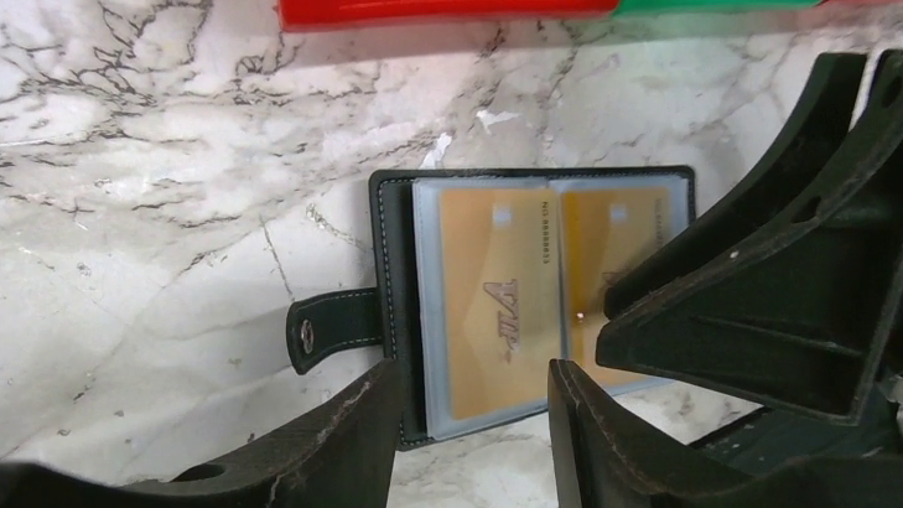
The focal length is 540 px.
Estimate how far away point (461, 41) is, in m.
0.205
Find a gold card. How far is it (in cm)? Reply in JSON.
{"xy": [499, 229], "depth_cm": 20.4}
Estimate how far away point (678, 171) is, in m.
0.248
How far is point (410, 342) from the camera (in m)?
0.196
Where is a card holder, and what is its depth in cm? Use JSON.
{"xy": [361, 316], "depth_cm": 19.5}
